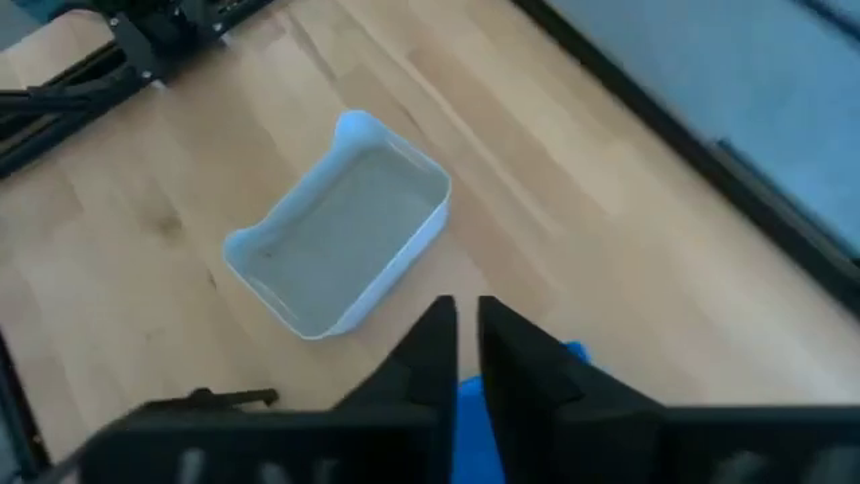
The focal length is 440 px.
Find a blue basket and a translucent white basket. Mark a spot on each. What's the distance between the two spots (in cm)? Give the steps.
Blue basket: pixel (476, 456), depth ≈ 39.7 cm
Translucent white basket: pixel (324, 256), depth ≈ 47.1 cm
Gap in the image plane ≈ 24.0 cm
Depth gap = 47.1 − 39.7 = 7.4 cm
Distance = √(gap in the image plane² + depth gap²) = √(24.0² + 7.4²) = 25.1 cm
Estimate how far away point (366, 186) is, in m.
0.489
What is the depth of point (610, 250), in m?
0.444
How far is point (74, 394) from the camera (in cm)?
45.2
